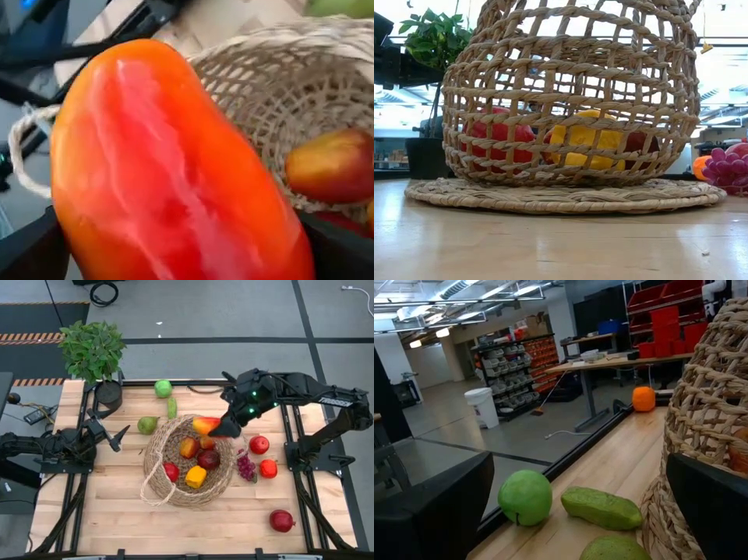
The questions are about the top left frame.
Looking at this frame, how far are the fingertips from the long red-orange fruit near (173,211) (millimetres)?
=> Around 35 millimetres
